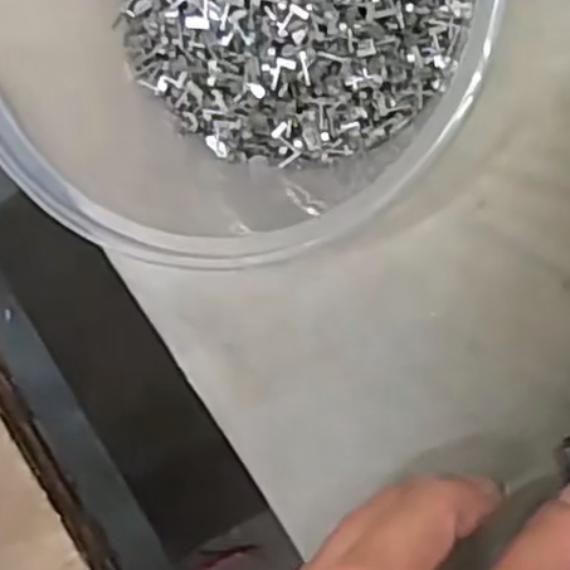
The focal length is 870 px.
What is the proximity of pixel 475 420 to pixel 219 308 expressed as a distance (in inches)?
3.64

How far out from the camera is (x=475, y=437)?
26.7cm

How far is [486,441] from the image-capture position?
0.266 m

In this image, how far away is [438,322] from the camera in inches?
10.43

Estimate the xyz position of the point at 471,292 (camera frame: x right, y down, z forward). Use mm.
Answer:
(57, 2, 259)

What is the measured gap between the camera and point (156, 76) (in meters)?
0.267

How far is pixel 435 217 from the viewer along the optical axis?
10.21 inches

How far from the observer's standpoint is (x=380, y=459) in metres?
0.277

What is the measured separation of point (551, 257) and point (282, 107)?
0.092m

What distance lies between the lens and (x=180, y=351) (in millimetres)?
309

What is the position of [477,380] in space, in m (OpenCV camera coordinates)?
(0.059, 0.029, 0.264)

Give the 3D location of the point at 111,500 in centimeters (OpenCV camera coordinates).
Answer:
(-6.1, 7.6, 33.5)

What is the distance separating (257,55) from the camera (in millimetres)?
251

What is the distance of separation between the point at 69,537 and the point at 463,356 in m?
0.137

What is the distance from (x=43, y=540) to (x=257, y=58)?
165 mm

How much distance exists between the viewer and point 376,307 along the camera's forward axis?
27.2cm
